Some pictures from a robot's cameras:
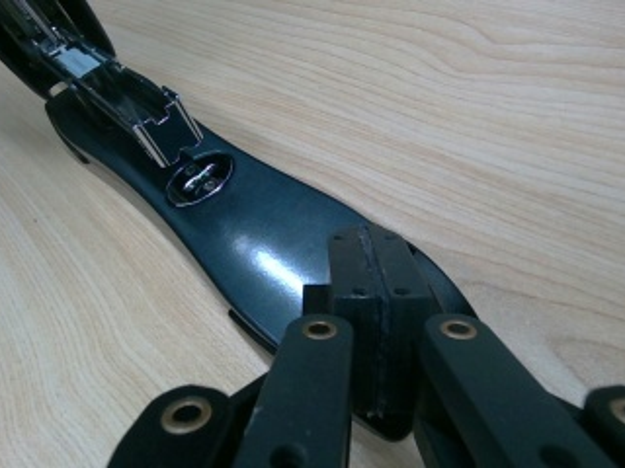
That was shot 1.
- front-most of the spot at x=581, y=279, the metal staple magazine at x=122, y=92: spot at x=581, y=279
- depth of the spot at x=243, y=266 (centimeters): 13.1
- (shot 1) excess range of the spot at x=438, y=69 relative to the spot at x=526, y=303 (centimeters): 7.3
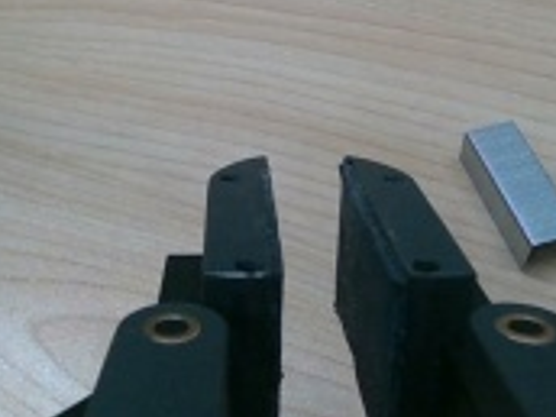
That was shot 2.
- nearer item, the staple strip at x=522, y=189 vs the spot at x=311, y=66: staple strip at x=522, y=189
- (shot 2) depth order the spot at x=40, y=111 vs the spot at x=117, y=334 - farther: spot at x=40, y=111
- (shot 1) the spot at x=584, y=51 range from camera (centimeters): 16.9
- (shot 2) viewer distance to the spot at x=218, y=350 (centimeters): 6.6
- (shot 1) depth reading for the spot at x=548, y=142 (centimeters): 14.6
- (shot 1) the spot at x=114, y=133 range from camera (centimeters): 18.2
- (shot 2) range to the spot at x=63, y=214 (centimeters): 17.6
